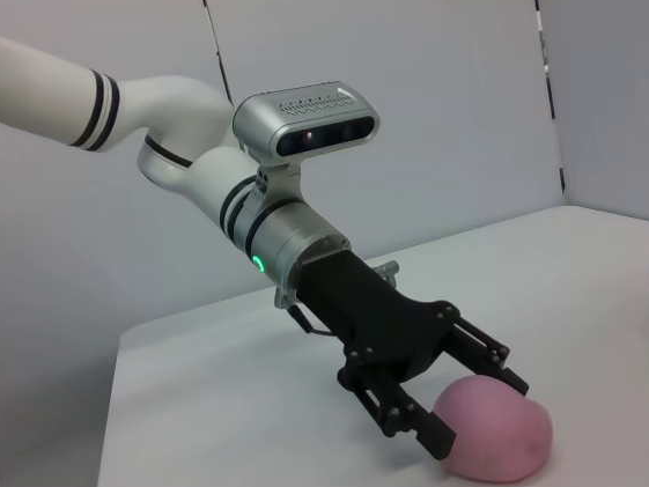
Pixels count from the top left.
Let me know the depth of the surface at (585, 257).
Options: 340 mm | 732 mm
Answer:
732 mm
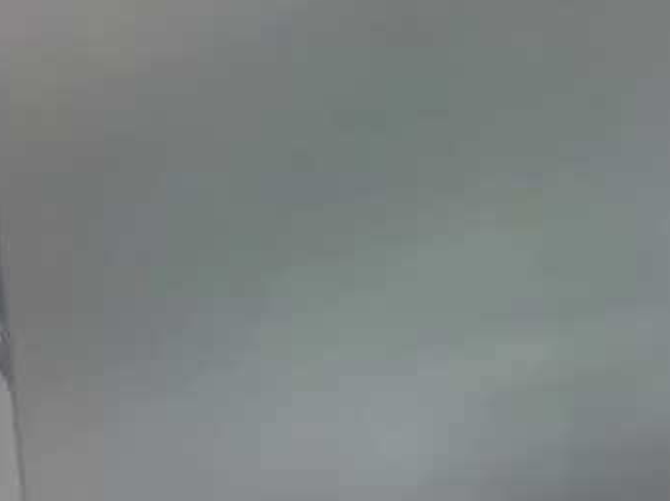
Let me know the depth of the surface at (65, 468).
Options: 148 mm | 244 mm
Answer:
244 mm
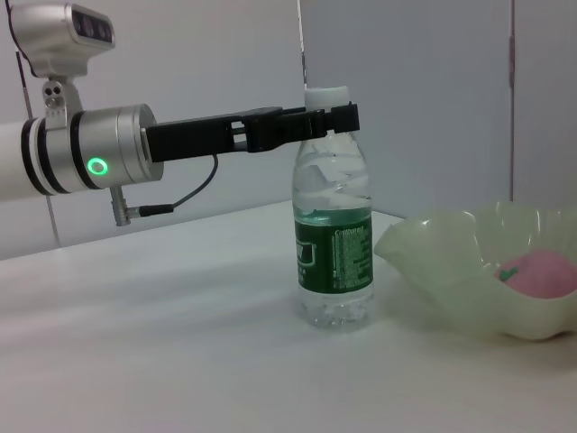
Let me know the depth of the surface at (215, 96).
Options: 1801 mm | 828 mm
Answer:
828 mm
